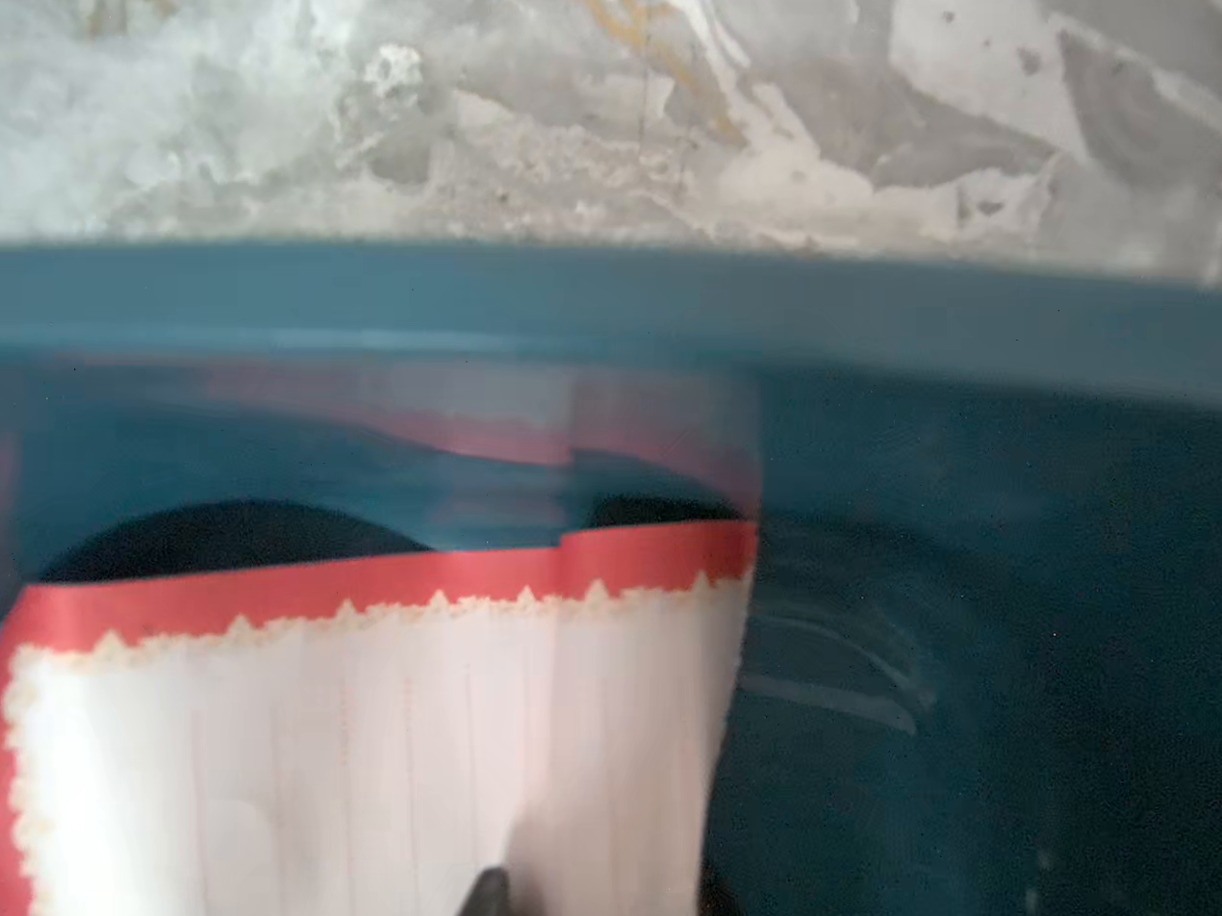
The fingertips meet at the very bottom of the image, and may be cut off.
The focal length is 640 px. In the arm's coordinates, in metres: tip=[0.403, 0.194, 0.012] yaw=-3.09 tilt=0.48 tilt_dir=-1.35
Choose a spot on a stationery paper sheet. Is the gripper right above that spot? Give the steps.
Stationery paper sheet: pixel (264, 755)
Spot straight below the gripper: (605, 905)
Offset right in the image ~ -0.046 m
Offset up in the image ~ 0.022 m
Image right, in the arm's axes = (cos(yaw), sin(yaw)) = (cos(-3.09), sin(-3.09)) = (-0.999, -0.052)
Image up, in the arm's axes = (-sin(yaw), cos(yaw)) = (0.052, -0.999)
Move = offset right * image right + offset up * image up = -0.046 * (-0.999, -0.052) + 0.022 * (0.052, -0.999) = (0.047, -0.020) m
New position = tip + move = (0.403, 0.194) + (0.047, -0.020) = (0.450, 0.174) m
Length of the move = sqrt(0.047**2 + (-0.020)**2) = 0.051 m
Lined up (within 0.02 m)? 0.051 >= 0.02, so no
